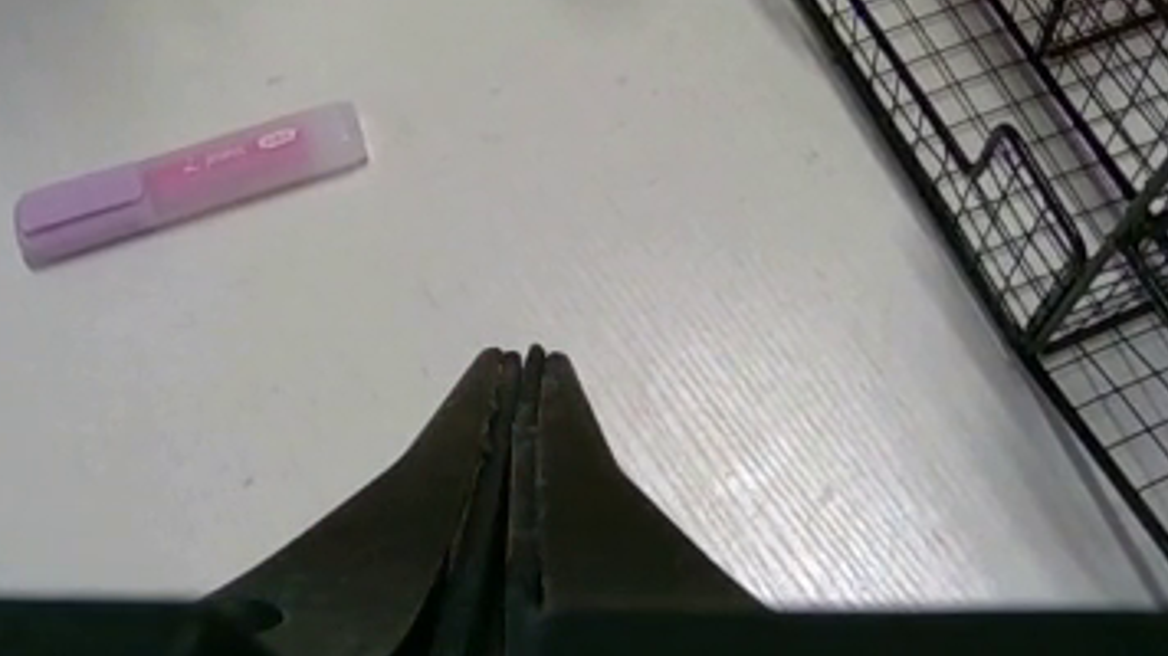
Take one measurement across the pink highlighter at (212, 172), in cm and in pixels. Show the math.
Actual size: about 11.6 cm
Endpoints: (19, 233), (360, 127)
Size in pixels = sqrt((360 - 19)^2 + (233 - 127)^2) = 357 px
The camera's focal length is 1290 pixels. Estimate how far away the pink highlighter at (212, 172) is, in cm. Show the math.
Depth = focal length * actual size / size in pixels = 1290 * 11.6 / 357 = 41.9 cm
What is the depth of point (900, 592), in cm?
36.1
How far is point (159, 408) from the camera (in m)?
0.40
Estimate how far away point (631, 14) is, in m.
0.46
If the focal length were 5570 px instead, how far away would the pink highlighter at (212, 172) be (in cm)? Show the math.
Depth = focal length * actual size / size in pixels = 5570 * 11.6 / 357 = 181.0 cm
